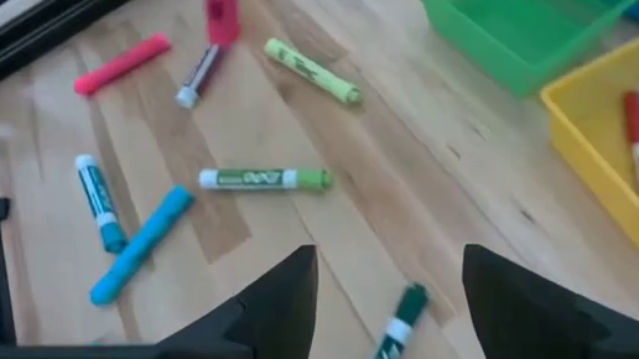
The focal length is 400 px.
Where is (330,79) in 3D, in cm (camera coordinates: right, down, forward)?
(1.1, -9.3, 38.0)

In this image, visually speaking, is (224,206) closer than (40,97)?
Yes

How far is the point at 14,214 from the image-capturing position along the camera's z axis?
0.45 meters

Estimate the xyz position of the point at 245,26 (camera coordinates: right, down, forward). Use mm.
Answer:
(-83, -174, 469)

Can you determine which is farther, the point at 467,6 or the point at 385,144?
the point at 467,6

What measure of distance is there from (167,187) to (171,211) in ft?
0.13

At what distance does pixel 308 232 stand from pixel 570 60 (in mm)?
242

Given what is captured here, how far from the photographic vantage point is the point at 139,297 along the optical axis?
358 millimetres

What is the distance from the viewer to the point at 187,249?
36.5 centimetres

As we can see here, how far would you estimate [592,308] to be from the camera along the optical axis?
0.07 meters

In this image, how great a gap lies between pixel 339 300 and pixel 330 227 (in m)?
0.06

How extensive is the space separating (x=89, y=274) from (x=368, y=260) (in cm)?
26.2

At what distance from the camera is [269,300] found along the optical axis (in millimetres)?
74

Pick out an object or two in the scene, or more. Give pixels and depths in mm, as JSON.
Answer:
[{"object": "dark green marker", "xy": [390, 331], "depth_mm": 271}]

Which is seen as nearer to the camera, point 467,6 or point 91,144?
point 467,6

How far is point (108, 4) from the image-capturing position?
55.1cm

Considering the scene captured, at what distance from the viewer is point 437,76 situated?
0.36 metres

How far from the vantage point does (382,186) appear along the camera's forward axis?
33.4 cm
